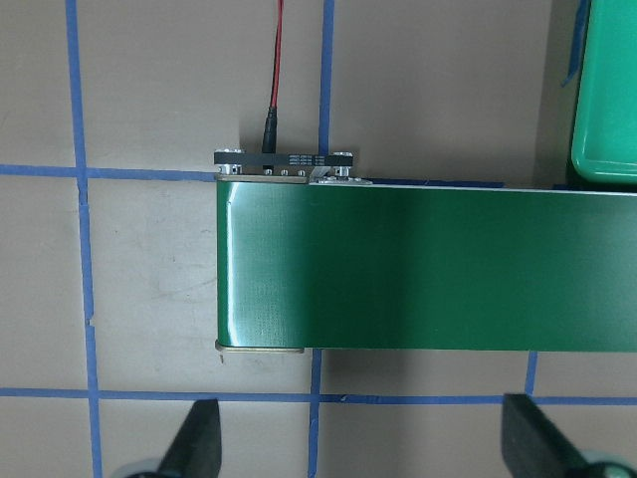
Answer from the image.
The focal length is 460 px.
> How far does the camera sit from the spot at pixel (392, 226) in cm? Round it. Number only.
41
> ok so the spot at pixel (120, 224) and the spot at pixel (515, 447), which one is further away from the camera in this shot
spot at pixel (120, 224)
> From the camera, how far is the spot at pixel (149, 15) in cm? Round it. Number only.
44
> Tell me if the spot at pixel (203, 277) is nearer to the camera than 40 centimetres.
no
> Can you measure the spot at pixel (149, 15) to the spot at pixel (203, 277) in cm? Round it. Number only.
26
